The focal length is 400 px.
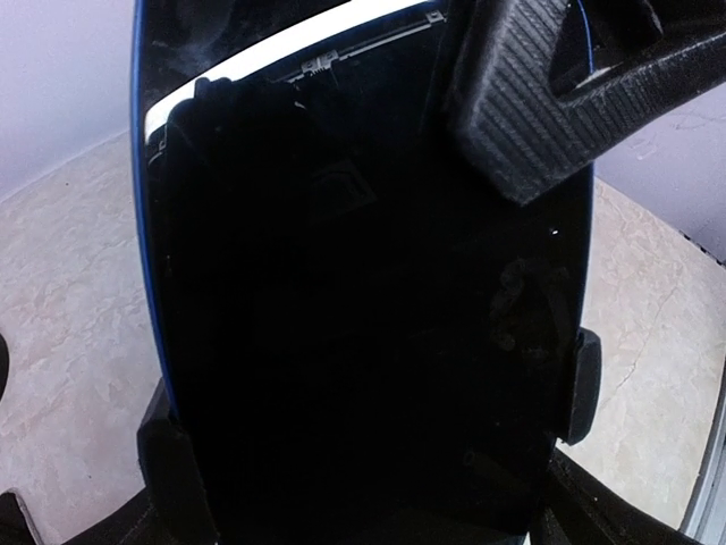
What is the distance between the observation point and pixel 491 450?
0.227 feet

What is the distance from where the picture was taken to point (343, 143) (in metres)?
0.050

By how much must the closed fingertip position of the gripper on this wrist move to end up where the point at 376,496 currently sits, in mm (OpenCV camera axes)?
(1, -8, -26)

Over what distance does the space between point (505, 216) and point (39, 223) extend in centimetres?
46.1

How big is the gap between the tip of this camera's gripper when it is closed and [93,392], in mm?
232

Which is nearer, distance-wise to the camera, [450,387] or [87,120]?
[450,387]

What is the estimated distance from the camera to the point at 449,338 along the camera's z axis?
6.1 cm

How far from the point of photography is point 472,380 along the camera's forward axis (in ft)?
0.211

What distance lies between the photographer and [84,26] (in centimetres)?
34.0

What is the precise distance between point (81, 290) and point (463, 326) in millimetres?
335

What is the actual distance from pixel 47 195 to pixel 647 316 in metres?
0.639

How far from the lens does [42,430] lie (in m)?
0.199

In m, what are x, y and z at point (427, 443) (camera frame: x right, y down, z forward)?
(0.011, 0.030, 0.066)

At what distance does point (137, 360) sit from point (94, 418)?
5.3cm

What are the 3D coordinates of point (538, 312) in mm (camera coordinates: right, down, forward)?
(29, 7, 62)

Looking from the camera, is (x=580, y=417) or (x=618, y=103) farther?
(x=580, y=417)

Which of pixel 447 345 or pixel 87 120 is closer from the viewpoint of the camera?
pixel 447 345

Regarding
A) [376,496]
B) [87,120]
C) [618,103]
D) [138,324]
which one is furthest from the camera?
[87,120]

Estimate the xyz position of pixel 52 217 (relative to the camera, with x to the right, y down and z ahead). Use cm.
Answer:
(-33.1, -5.9, 33.4)

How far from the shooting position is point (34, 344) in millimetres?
241

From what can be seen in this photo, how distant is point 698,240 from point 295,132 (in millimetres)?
619

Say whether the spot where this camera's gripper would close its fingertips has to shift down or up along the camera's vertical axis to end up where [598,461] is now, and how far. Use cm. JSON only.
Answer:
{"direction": "down", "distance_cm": 7.5}

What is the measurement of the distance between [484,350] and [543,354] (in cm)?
1.2

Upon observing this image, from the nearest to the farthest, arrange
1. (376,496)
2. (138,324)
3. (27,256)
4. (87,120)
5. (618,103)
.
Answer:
(618,103), (376,496), (138,324), (27,256), (87,120)

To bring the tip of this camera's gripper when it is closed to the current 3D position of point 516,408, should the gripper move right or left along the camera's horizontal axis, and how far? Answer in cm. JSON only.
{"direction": "right", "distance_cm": 2.7}

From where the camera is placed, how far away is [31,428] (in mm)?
198

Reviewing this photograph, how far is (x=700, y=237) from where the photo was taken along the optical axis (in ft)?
1.400
